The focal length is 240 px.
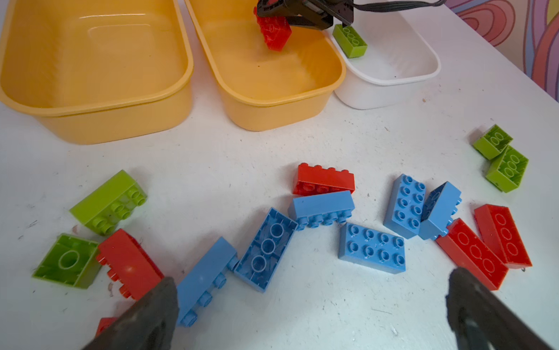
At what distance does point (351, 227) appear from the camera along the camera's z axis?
24.4cm

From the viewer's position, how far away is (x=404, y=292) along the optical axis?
0.803 ft

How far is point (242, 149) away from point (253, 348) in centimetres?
18.5

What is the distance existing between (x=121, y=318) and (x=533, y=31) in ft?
2.70

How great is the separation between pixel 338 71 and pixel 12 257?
1.182ft

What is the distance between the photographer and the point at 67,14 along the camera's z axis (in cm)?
33.1

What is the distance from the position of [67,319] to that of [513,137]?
0.61 metres

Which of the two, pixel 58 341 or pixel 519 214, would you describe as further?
pixel 519 214

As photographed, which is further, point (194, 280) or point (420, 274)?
point (420, 274)

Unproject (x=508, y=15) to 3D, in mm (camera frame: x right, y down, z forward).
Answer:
(551, -358, 514)

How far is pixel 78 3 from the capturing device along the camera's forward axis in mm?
332

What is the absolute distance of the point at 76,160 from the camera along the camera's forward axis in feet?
0.86

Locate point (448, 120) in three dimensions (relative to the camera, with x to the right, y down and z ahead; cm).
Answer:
(27.8, -8.3, 37.0)

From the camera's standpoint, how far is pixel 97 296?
0.701 ft

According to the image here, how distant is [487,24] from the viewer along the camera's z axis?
21.96 inches

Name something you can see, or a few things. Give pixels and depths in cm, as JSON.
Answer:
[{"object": "red brick", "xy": [274, 33], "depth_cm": 29.3}, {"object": "loose legos", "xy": [370, 247], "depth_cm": 23.6}]

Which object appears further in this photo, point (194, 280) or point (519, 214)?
point (519, 214)

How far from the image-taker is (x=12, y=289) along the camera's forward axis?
0.687ft
